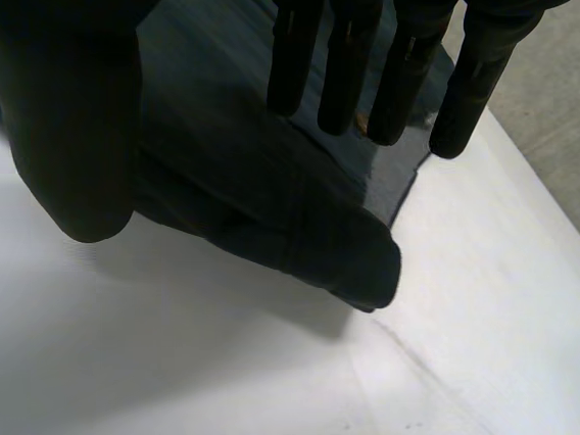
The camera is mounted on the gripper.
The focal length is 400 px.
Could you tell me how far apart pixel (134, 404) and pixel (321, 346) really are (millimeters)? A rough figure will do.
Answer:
They're about 64 mm apart.
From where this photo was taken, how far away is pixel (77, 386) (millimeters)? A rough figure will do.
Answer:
Depth: 100 mm.
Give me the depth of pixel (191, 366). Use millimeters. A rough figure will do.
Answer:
It's about 116 mm away.
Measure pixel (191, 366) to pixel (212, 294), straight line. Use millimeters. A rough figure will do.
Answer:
Straight line: 24 mm.
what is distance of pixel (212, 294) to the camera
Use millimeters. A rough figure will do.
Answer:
Approximately 133 mm.
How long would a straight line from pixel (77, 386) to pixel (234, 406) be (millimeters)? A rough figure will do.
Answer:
Best guess: 43 mm.
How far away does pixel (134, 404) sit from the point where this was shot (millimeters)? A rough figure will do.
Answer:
Roughly 104 mm.
